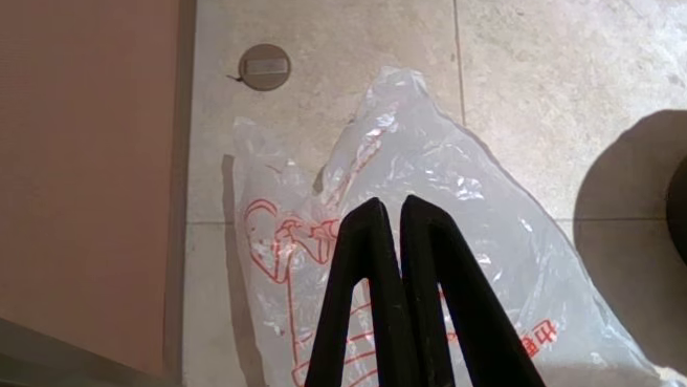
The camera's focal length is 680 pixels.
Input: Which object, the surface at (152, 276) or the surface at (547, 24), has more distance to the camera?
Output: The surface at (547, 24).
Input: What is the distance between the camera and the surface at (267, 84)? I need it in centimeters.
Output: About 77.7 cm.
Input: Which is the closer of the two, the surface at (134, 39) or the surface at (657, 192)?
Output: The surface at (134, 39).
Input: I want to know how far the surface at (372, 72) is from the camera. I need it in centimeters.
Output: About 79.1 cm.
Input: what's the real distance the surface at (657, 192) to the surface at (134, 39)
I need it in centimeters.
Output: About 56.0 cm.
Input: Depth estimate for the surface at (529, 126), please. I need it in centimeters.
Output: About 77.1 cm.
